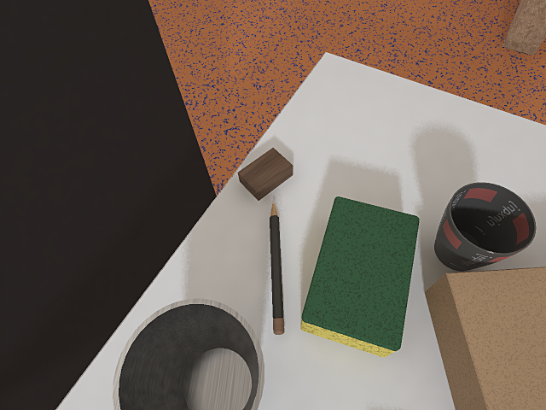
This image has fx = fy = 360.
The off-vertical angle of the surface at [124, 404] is 9 deg.
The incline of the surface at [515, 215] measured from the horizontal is 84 deg.
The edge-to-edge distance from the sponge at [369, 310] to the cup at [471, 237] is 1.6 centimeters.
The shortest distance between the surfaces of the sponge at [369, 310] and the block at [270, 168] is 5.8 centimeters.
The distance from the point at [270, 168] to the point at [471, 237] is 18.3 centimeters.
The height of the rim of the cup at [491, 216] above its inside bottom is 5.8 centimeters.
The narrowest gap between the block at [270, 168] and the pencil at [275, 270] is 1.1 centimeters.
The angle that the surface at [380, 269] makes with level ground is 0 deg.
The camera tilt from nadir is 30 deg.
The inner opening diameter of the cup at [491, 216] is 5.5 centimeters.
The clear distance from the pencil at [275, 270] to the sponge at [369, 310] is 1.2 centimeters.
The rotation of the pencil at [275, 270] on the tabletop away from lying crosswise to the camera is 88 deg.
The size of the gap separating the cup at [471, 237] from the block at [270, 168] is 13.4 centimeters.
